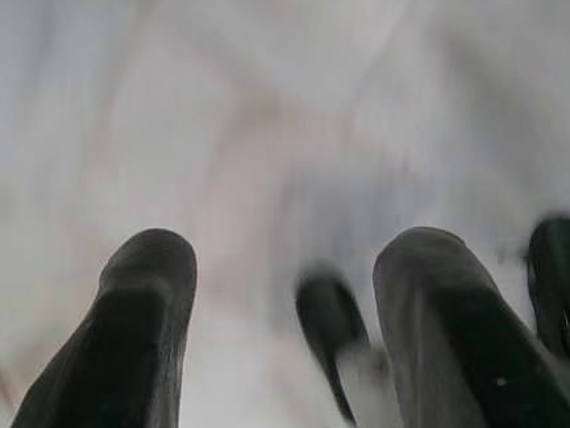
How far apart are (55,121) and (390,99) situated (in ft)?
1.309

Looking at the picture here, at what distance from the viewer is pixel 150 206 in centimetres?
62.4

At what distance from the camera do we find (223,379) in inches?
24.43

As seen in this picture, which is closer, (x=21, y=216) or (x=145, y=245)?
(x=145, y=245)

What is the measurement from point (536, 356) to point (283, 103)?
58.1 cm

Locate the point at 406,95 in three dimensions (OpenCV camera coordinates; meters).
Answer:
(0.140, -0.137, 0.635)

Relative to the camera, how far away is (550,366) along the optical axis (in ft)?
0.226

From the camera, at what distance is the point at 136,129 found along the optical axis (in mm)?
625

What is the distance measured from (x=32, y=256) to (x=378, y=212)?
1.377 ft

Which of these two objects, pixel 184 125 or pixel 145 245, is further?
pixel 184 125

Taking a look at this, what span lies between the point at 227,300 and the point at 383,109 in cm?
29.0

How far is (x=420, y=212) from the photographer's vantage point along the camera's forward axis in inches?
24.99

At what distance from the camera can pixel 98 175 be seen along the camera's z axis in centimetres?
62.4

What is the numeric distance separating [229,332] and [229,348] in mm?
19

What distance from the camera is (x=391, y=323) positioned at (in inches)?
3.68

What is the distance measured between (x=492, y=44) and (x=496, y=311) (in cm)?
63.8

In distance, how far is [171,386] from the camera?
0.240 ft

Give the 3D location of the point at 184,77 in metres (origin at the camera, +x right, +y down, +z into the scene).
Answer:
(-0.119, -0.161, 0.628)

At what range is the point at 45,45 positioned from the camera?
633 mm

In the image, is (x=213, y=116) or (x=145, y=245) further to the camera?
(x=213, y=116)

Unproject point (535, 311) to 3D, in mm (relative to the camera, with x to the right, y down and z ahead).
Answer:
(293, 116, 637)
